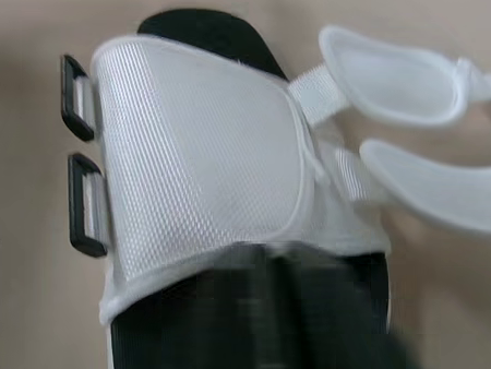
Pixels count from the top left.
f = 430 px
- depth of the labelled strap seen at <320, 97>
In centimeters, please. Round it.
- 16 cm
